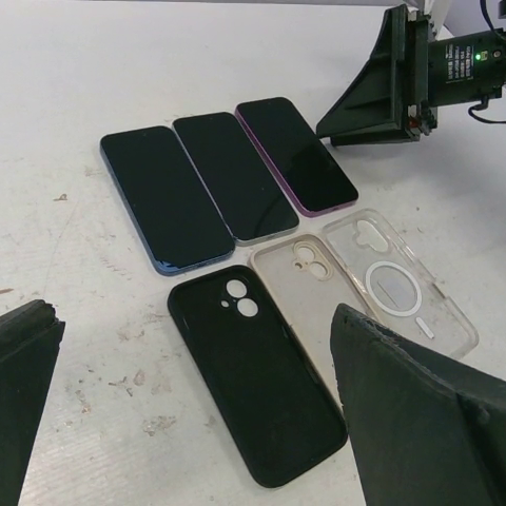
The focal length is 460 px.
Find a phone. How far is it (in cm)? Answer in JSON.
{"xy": [309, 174], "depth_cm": 44.1}
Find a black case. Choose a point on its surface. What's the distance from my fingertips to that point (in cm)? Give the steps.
Where the fingertips would meet: pixel (190, 310), depth ≈ 14.9 cm
Black case: pixel (272, 397), depth ≈ 31.5 cm
Forward = object depth - fingertip depth = 31.5 - 14.9 = 16.6 cm
Right of the fingertips ≈ 5.1 cm
Down from the fingertips ≈ 7.9 cm
Total distance = √(forward² + right² + down²) = √(16.6² + 5.1² + 7.9²) = 19.1 cm
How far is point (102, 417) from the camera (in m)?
0.29
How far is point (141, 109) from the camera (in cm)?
44.6
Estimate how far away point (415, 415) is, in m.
0.09
